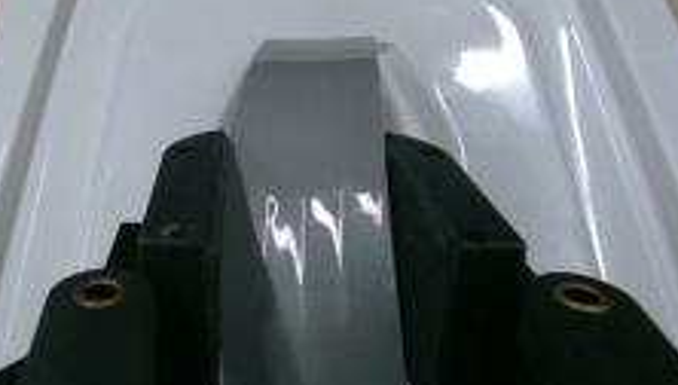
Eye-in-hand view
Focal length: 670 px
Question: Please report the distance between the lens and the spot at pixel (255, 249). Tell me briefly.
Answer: The camera is 8.7 centimetres from the spot at pixel (255, 249).

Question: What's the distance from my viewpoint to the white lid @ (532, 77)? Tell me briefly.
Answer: Approximately 17.5 centimetres.

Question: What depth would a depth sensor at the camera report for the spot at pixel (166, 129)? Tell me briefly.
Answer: Somewhere near 14.6 centimetres.

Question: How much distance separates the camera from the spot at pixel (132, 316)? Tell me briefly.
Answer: 6.3 centimetres, roughly.

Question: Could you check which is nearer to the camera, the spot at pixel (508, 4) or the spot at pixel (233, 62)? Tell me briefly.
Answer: The closer one is the spot at pixel (233, 62).

